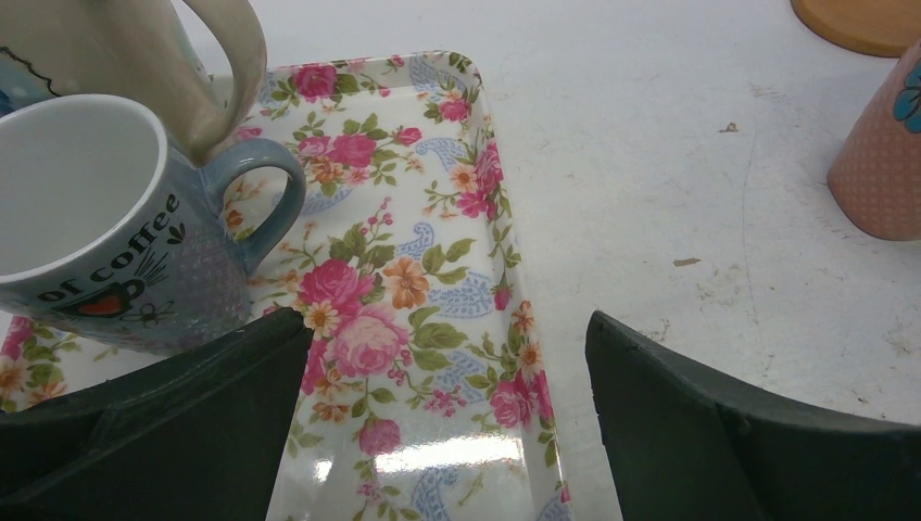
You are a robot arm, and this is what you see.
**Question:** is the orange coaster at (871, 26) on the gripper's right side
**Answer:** Yes.

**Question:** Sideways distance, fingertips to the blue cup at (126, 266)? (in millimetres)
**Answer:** Roughly 87 millimetres to the left.

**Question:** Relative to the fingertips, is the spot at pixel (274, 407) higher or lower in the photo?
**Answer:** The spot at pixel (274, 407) is lower in the photo.

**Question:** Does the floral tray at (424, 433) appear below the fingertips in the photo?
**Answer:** Yes.

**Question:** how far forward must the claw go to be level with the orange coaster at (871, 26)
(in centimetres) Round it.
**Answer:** Something like 21 centimetres.

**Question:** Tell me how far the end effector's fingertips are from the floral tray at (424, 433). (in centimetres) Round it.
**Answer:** Around 6 centimetres to the floral tray at (424, 433).

